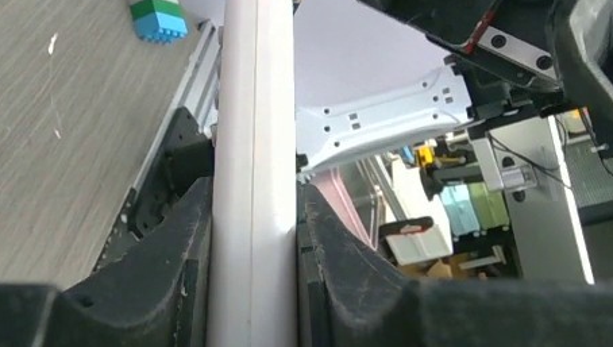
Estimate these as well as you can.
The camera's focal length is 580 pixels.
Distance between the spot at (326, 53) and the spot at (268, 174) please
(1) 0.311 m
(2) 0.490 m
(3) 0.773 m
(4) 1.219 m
3
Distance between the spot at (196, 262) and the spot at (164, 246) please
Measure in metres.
0.006 m
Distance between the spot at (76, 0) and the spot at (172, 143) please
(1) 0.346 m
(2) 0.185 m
2
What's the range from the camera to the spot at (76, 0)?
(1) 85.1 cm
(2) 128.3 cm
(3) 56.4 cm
3
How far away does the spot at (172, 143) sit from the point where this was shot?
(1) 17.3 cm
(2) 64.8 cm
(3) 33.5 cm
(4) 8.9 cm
2
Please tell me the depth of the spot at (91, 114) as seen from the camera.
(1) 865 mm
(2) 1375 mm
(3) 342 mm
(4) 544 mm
4
